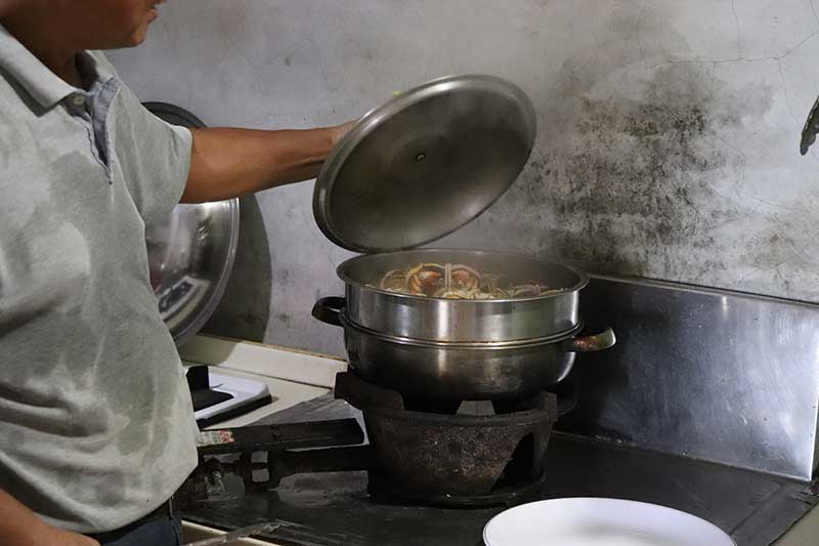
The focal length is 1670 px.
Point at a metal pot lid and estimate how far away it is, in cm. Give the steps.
Location: (189, 250)
Endpoints: (189, 113), (189, 336)
Span in pixels = 336 − 113 = 223 px
Real span ≈ 40.0 cm
Distance = focal length × real span ÷ span in pixels = 1670 × 40.0 ÷ 223 = 299.6 cm
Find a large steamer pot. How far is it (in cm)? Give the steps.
Location: (461, 330)
Endpoints: (313, 313), (614, 338)
Span in pixels = √((614 − 313)² + (338 − 313)²) = 302 px
Real span ≈ 42.5 cm
Distance = focal length × real span ÷ span in pixels = 1670 × 42.5 ÷ 302 = 235.0 cm
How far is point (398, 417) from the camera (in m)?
2.343
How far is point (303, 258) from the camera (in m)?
2.987
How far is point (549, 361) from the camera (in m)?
2.369
